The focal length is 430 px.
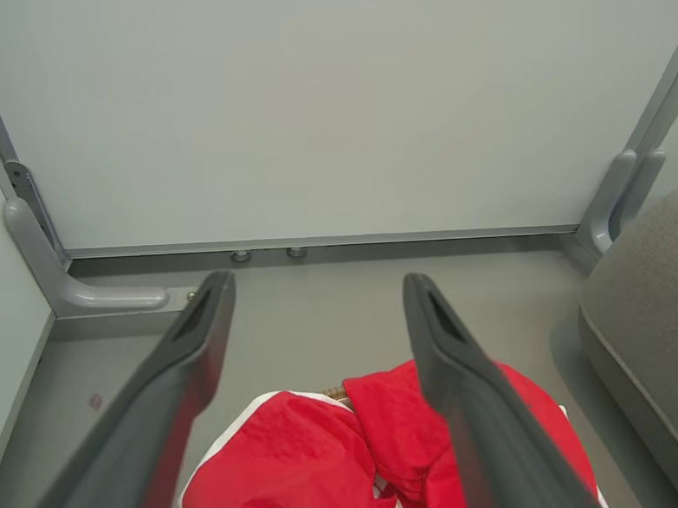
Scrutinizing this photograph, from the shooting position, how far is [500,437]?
0.066m

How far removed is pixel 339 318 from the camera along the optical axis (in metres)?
0.705

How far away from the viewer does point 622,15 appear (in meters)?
0.600

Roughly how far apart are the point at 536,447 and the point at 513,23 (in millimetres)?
643

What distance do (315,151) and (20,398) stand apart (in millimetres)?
496

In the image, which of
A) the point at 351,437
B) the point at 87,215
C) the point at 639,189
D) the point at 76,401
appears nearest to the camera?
the point at 351,437

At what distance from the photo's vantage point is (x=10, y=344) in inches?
17.58

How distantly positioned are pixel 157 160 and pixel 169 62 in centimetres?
13.7

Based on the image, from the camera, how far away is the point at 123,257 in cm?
74.6

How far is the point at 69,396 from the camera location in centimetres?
54.8

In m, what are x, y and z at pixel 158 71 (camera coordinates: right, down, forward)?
(-0.222, -0.228, 0.514)

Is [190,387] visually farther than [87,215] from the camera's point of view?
No

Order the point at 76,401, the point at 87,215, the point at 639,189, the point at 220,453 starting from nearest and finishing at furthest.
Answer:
the point at 220,453
the point at 76,401
the point at 87,215
the point at 639,189

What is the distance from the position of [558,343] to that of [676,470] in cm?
24.9

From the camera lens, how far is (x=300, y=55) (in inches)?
21.31

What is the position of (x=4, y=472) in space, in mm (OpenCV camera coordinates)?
(-401, 265, 465)

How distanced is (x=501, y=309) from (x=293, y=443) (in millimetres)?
519

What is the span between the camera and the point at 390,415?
42.0 cm

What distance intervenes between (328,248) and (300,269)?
8.6cm

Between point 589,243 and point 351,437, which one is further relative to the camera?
point 589,243

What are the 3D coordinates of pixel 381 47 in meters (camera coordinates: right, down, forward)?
(0.056, -0.269, 0.557)

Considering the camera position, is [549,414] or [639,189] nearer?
[549,414]

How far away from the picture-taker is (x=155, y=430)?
0.066 metres
